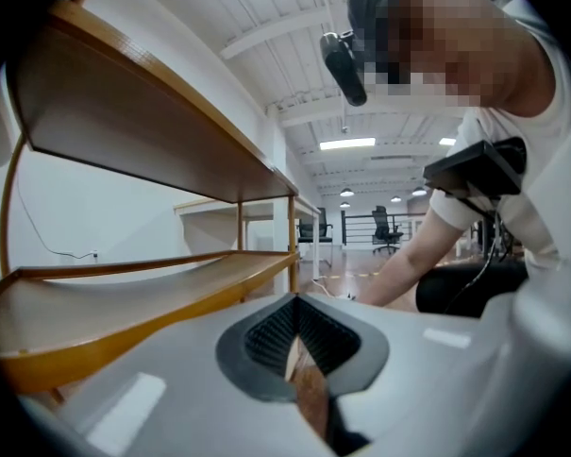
Q: Distance of the point at column 373, row 126 from the lens? Report lengths in m.
A: 2.66 m
Q: Relative to the point at column 364, row 109, how far back does the point at column 356, row 133 sit? Report lengths in m.
A: 1.15 m
Q: Please tell me the depth of the point at column 346, row 107 as seen from the camera. Report lengths in m.
A: 1.93 m
Q: Compute the norm of the vector from the point at column 364, row 109 to the point at column 266, row 141. Report lengths in m.
A: 1.90 m
Q: How much farther from the viewer is the point at column 327, row 121 than the point at column 271, row 115? Report lengths in m.
A: 0.54 m
Q: How far away from the viewer does the point at column 266, row 141 sit? Report lengths in m.
A: 2.19 m
